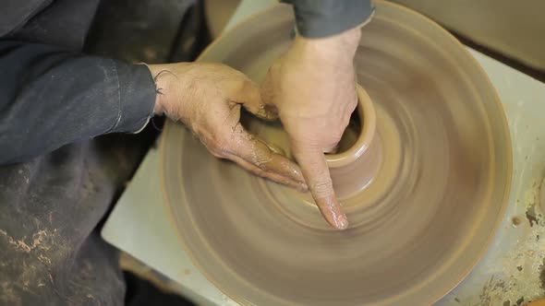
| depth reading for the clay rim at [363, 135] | 0.85 m. |
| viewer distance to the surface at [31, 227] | 0.90 m. |
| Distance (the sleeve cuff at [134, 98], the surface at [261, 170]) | 0.17 m. |
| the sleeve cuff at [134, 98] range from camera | 0.90 m. |
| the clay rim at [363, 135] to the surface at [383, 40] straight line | 0.15 m. |
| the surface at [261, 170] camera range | 0.92 m. |
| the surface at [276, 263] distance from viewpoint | 0.89 m. |
